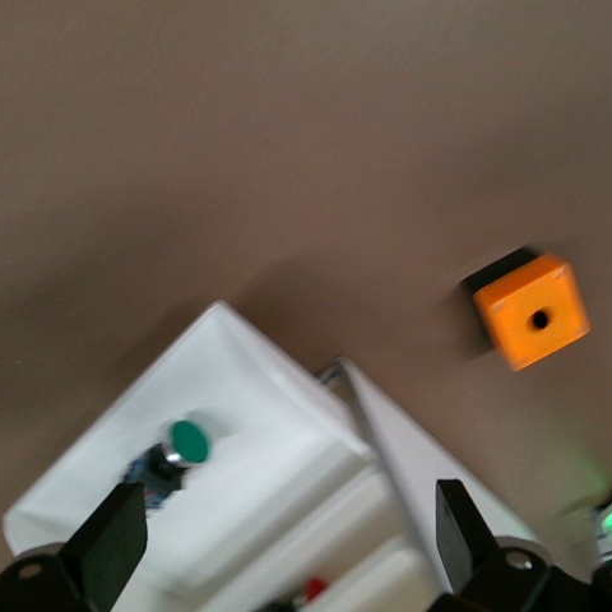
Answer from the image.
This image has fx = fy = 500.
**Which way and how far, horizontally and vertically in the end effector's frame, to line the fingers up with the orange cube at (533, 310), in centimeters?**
right by 19.6 centimeters; up by 2.7 centimeters

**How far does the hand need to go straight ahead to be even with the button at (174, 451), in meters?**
around 0.233 meters

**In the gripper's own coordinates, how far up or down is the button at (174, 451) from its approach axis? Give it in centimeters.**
down by 8.6 centimeters

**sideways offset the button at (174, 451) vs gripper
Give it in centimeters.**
left by 10.9 centimeters

